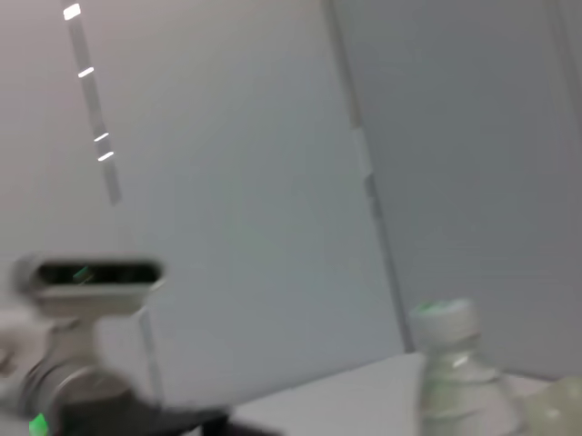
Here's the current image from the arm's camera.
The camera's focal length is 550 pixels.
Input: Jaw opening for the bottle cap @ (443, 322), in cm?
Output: Maybe 2.3cm.
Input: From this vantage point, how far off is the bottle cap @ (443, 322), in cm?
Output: Its depth is about 29.5cm.
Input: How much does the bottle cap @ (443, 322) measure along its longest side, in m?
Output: 0.033m or so.
